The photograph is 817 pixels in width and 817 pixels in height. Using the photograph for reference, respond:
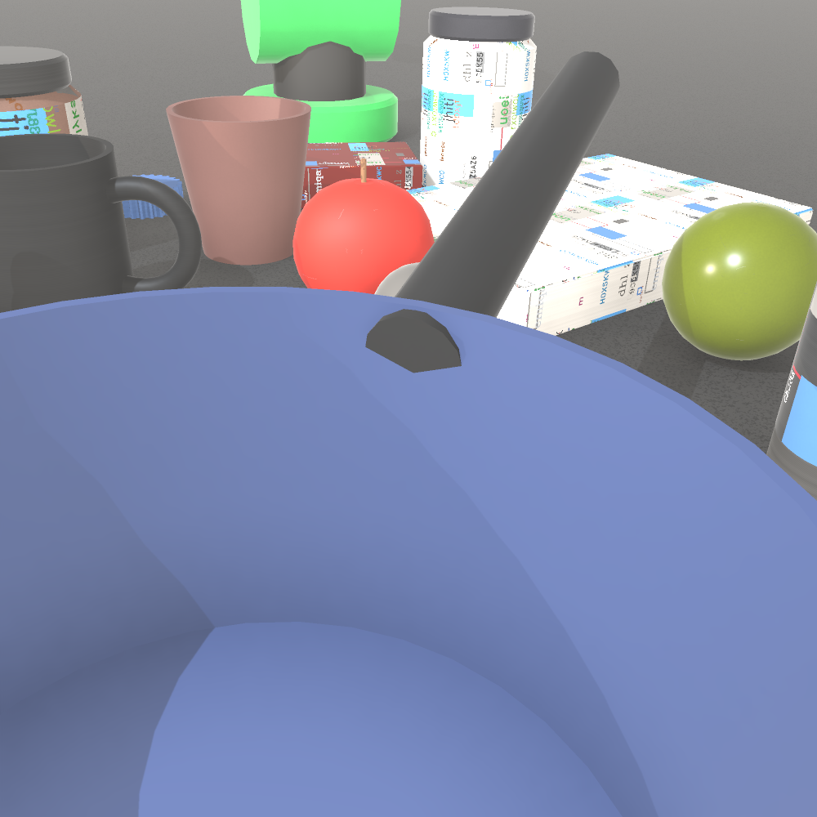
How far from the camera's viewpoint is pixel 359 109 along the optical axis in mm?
674

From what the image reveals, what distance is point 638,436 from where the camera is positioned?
0.141m

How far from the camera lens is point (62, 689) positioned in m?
0.192

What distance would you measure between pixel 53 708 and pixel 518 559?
112 mm

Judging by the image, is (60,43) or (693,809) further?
(60,43)

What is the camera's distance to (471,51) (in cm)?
50.9

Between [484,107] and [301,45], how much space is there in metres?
0.217

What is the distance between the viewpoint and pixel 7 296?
1.107 feet

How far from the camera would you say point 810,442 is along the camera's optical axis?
261 mm

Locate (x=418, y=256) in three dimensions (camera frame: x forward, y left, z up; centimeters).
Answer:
(36.6, -0.5, 6.9)

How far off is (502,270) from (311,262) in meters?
0.193

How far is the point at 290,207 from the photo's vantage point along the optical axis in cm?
44.2

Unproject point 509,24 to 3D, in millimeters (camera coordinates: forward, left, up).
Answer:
(507, -63, 239)

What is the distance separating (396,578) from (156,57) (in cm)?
113.5

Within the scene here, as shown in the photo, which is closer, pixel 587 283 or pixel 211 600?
pixel 211 600

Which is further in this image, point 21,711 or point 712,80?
point 712,80

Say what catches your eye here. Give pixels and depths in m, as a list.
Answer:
- jar [473,88]: 0.520 m
- cup [243,172]: 0.415 m

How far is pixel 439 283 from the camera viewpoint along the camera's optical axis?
0.172 meters
